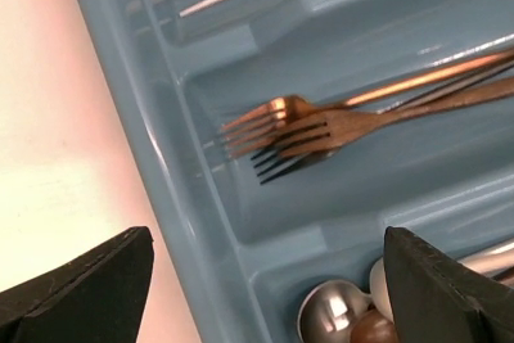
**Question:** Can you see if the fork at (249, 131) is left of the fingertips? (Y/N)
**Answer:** Y

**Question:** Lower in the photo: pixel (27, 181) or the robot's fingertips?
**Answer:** the robot's fingertips

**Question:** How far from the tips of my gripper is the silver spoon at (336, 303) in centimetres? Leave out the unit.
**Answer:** 18.1

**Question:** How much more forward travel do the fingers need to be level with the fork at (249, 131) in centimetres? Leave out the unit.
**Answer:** 14.7

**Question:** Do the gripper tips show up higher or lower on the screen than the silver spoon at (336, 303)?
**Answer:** higher

